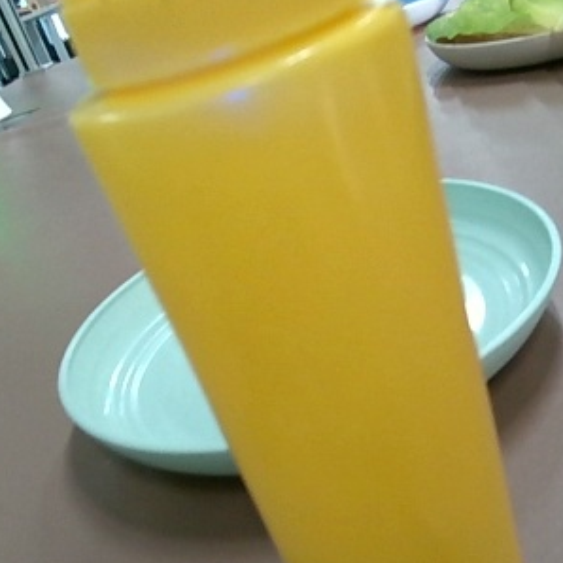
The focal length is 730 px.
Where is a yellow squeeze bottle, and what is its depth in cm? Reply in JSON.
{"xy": [254, 123], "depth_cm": 8.0}
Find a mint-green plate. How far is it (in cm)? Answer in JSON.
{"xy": [133, 393], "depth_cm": 28.6}
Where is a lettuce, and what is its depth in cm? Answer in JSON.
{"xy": [548, 4], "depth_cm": 54.8}
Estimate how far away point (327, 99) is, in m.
0.08
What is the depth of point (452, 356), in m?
0.11
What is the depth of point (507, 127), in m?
0.47
